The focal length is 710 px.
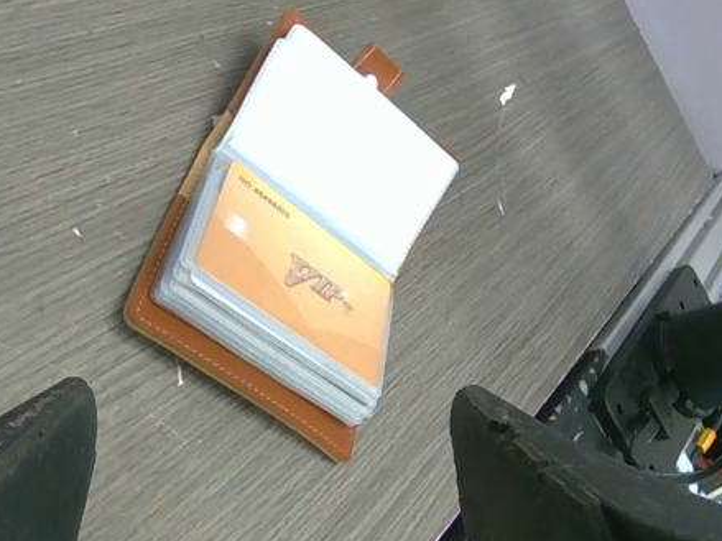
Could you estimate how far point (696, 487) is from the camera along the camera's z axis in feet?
1.47

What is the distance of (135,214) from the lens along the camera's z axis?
23.9cm

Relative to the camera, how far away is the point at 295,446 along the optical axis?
10.02 inches

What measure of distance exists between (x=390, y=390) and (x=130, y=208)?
0.427 ft

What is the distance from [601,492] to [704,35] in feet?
2.23

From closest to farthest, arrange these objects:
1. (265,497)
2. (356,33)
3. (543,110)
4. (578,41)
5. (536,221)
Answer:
(265,497) → (356,33) → (536,221) → (543,110) → (578,41)

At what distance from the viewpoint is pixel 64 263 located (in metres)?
0.21

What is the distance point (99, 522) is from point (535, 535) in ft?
0.47

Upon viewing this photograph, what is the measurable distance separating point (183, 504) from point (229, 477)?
0.02 m

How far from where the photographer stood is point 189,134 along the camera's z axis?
0.880 feet

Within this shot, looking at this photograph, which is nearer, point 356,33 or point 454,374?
point 454,374

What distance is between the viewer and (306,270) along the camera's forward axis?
0.26 meters

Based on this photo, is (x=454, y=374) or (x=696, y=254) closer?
(x=454, y=374)

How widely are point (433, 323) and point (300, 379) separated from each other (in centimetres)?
10.2

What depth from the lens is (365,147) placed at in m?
0.30

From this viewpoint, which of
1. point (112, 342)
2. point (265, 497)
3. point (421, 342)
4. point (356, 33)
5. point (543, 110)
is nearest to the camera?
point (112, 342)

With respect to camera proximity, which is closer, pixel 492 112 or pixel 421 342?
pixel 421 342

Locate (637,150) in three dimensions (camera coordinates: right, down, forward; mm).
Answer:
(208, -90, 572)

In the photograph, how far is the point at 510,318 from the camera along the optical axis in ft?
1.24

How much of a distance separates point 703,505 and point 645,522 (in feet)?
0.05

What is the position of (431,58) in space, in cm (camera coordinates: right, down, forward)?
(3.8, -11.7, 40.7)

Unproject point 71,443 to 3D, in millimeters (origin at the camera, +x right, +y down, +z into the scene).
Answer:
(-54, 32, 125)

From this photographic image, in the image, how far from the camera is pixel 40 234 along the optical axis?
212mm
